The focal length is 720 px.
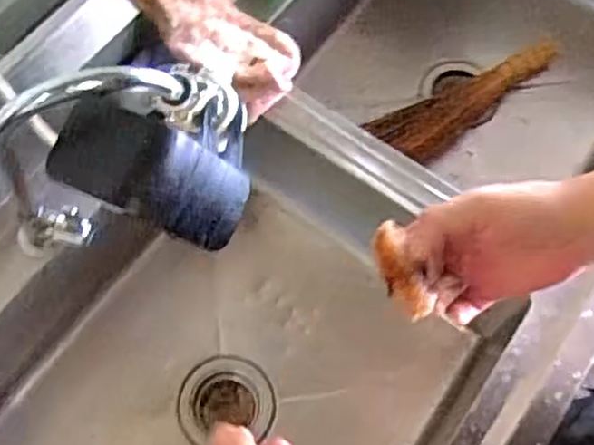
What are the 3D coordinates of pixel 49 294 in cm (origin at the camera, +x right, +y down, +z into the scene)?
(-30.9, 8.9, 90.0)

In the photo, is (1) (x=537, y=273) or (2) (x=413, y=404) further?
(2) (x=413, y=404)

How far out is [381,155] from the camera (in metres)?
0.778

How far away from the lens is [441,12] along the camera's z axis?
3.915ft

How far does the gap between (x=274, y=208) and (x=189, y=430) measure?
0.938ft

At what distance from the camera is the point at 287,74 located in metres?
0.783

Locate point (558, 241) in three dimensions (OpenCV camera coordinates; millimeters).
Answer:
(177, 12, 498)

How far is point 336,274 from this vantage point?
3.038 ft

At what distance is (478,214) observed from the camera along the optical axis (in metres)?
0.491

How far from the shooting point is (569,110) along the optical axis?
1.088 metres

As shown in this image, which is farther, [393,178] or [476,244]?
[393,178]

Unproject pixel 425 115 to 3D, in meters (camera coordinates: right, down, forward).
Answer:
(0.179, -0.150, 1.001)

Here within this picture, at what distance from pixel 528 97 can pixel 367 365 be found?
478 millimetres

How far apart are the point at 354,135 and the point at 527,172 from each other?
1.247 ft

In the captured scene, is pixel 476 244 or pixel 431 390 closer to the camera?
pixel 476 244

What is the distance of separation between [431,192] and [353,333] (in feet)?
0.800

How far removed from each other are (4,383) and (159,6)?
0.506m

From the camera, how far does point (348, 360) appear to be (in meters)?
0.928

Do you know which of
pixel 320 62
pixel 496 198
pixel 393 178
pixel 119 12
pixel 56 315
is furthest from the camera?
pixel 320 62

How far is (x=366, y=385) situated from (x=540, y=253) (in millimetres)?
465

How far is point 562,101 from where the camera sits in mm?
1092

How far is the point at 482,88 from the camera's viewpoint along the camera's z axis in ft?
3.424

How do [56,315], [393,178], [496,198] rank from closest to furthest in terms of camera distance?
[496,198] < [393,178] < [56,315]
